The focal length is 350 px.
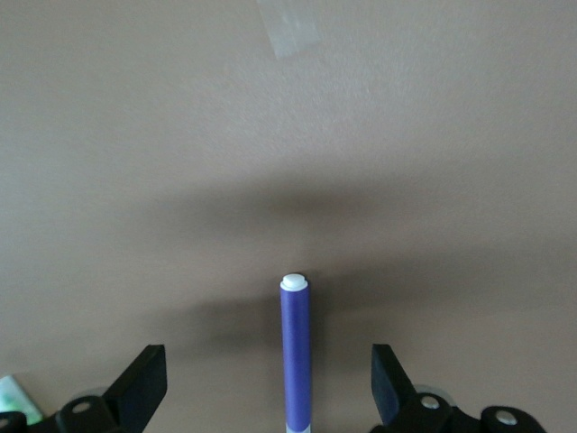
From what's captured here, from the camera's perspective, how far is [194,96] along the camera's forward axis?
0.596ft

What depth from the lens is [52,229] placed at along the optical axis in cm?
20.0

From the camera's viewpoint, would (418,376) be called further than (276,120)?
Yes

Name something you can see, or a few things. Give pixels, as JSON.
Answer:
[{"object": "green pen", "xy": [13, 398]}]

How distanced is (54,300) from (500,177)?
0.27 m

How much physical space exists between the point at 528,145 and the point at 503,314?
0.312ft

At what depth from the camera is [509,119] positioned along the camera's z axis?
17.8cm

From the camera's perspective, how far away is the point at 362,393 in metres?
0.21

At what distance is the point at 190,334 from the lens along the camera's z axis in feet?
0.69

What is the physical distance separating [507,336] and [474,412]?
54mm

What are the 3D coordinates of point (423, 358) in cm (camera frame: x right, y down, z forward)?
(7.9, 8.3, 20.8)

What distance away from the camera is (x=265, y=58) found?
0.18 m

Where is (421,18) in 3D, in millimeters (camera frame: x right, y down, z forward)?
(64, -99, 170)

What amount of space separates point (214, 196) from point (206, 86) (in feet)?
0.19

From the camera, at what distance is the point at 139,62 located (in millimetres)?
179

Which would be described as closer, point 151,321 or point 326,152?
point 326,152

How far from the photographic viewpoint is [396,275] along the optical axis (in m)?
0.20
